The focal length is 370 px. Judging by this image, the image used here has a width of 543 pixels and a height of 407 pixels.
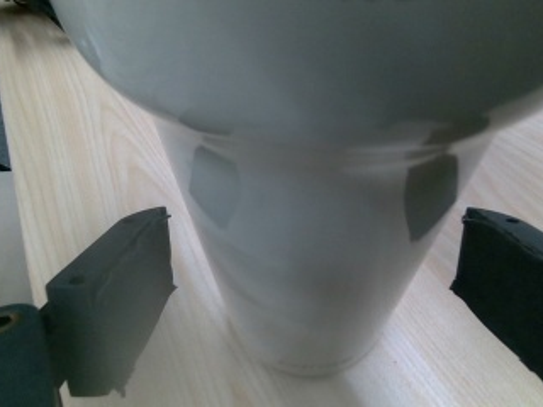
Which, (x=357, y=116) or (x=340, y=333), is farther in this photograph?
(x=340, y=333)

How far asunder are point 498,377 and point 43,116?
351 mm

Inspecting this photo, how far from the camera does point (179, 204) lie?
0.23 metres

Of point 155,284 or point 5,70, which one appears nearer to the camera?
point 155,284

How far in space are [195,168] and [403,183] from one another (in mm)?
47

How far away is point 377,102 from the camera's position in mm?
59

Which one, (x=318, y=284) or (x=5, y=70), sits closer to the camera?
(x=318, y=284)

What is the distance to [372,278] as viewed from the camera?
0.353ft

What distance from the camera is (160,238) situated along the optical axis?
8.9cm

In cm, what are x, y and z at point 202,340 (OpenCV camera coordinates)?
(-3.3, 6.6, 17.8)

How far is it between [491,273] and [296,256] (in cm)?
4.6

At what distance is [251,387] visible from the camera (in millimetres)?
163

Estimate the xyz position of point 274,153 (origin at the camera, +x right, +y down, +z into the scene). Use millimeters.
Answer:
(1, -9, 69)

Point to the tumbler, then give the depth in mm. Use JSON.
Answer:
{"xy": [321, 255], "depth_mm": 95}

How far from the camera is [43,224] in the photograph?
0.750 feet

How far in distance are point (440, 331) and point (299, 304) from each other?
0.10m

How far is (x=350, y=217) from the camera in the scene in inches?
3.34

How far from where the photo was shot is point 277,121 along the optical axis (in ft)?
0.20
